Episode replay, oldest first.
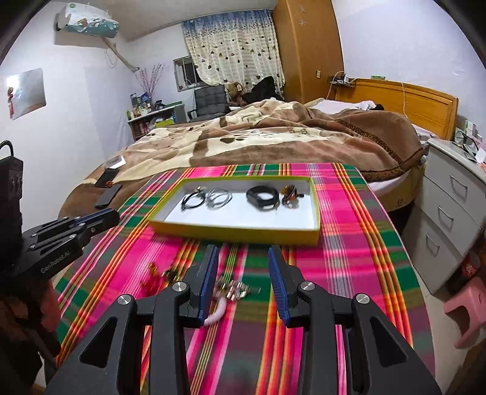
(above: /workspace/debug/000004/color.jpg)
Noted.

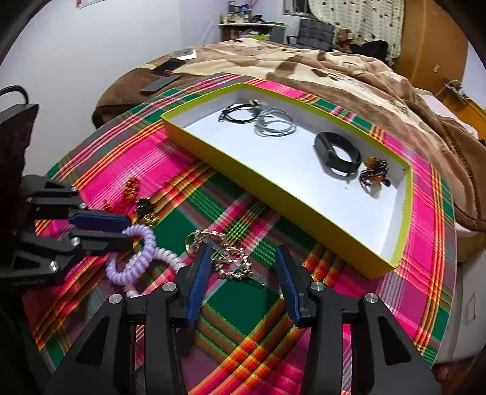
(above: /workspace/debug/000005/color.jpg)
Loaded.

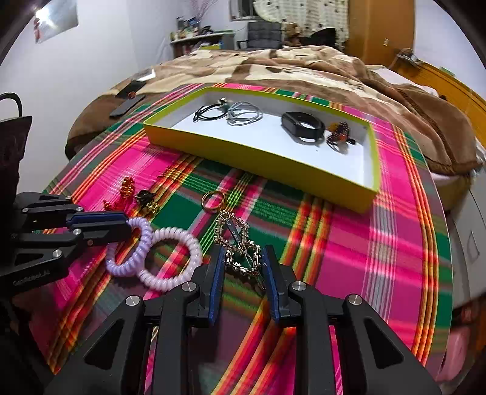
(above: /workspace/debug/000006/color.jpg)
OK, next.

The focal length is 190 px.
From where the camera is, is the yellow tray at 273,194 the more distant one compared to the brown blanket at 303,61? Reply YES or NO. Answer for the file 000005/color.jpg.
NO

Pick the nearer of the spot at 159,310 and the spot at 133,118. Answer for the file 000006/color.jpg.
The spot at 159,310 is closer to the camera.

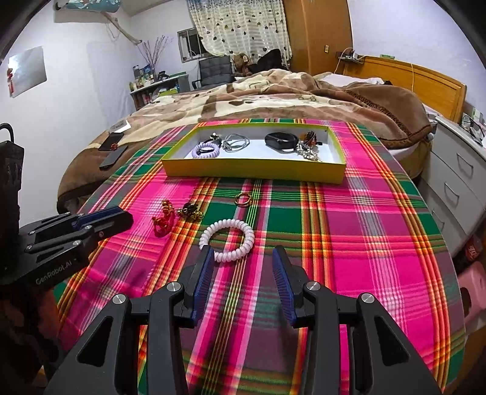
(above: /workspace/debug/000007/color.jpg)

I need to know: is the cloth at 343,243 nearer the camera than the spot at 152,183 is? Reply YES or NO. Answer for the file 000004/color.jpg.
YES

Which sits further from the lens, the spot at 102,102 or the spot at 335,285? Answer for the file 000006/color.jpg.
That would be the spot at 102,102.

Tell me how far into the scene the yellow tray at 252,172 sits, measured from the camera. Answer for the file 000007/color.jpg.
Around 25.7 cm.

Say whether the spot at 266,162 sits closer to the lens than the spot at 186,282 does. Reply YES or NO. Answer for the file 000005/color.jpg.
NO

